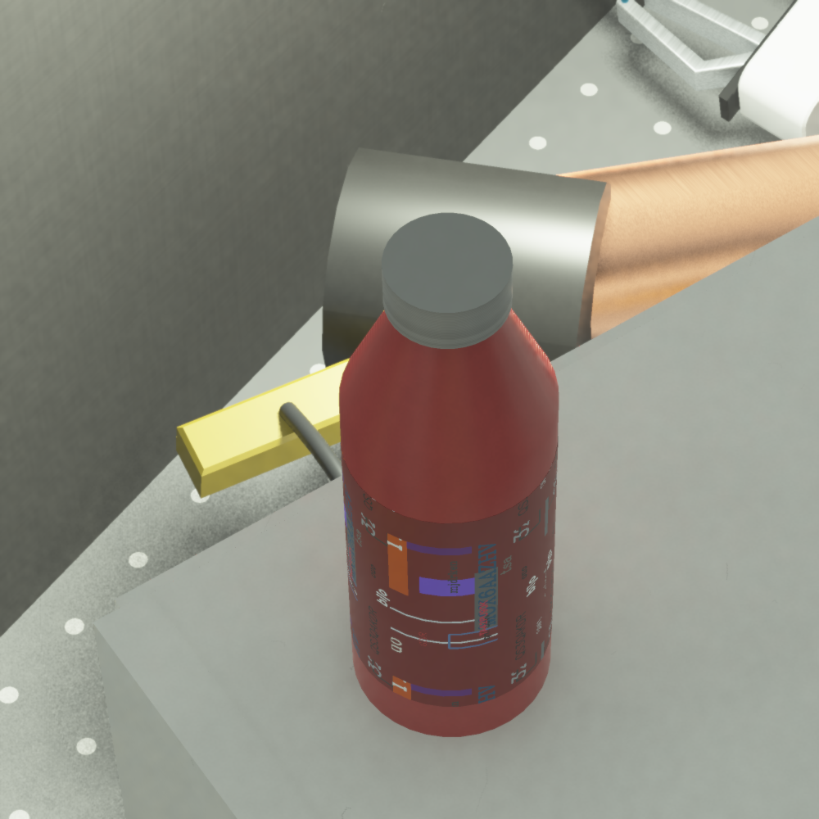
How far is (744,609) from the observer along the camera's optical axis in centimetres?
87.9

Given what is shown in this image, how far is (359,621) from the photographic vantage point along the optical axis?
838 millimetres

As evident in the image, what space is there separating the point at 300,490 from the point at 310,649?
80.7 cm

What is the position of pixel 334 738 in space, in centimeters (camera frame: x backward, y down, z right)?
(-85.7, 8.6, -2.0)

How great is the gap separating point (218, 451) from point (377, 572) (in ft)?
1.790

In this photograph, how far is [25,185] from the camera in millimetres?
1438

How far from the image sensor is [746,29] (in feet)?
5.569

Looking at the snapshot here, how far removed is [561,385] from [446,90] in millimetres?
843

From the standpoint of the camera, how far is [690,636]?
0.874 m

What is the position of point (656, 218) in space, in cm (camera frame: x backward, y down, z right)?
(-143.4, -8.4, 10.9)

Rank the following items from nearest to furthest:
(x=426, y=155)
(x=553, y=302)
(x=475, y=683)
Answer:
(x=475, y=683)
(x=553, y=302)
(x=426, y=155)

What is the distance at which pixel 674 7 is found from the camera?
5.627 ft

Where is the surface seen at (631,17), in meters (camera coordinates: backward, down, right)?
(-1.712, -0.206, 0.117)

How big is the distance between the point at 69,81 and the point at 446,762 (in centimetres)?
64.1

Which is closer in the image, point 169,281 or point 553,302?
point 553,302

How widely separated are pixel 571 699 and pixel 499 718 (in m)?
0.021

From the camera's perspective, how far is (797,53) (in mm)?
1673

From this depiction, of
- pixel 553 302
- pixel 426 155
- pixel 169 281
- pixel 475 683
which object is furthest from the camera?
pixel 426 155

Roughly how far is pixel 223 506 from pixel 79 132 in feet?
0.935

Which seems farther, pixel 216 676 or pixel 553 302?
pixel 553 302

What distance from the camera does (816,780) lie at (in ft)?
2.777

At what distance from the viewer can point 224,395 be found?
170.7 centimetres
